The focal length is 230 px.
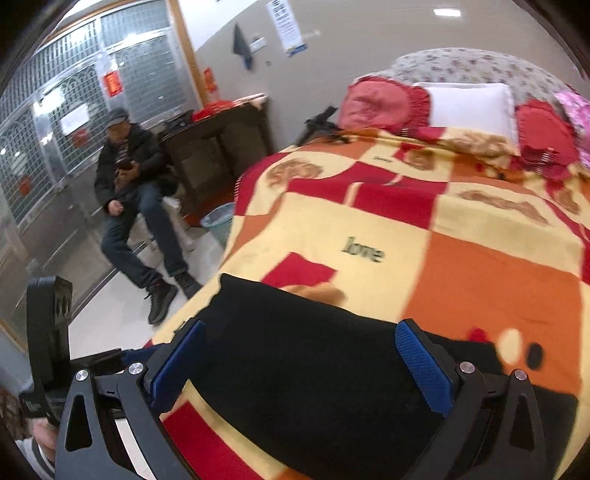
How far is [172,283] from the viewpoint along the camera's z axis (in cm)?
123.9

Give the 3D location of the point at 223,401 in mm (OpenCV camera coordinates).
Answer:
(-69, 135, 167)

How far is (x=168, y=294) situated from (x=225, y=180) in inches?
59.60

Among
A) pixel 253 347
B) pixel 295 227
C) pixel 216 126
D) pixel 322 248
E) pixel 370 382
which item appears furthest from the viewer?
pixel 216 126

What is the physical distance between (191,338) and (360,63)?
4.582ft

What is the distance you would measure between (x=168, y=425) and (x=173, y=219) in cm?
132.5

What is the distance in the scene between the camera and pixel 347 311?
0.678ft

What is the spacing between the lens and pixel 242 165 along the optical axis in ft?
6.72

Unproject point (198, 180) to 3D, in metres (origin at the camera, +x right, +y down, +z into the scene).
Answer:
(-1.029, -0.749, 2.082)

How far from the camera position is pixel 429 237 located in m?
0.24

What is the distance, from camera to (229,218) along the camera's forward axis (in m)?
1.14

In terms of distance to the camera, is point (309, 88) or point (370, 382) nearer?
point (370, 382)

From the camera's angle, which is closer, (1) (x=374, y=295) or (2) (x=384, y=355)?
(2) (x=384, y=355)

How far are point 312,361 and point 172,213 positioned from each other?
134.2cm

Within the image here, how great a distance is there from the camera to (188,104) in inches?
69.49

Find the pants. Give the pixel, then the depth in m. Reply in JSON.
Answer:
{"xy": [305, 373], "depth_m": 0.175}

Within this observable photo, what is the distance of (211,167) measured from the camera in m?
2.14

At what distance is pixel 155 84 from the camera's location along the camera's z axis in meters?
1.43
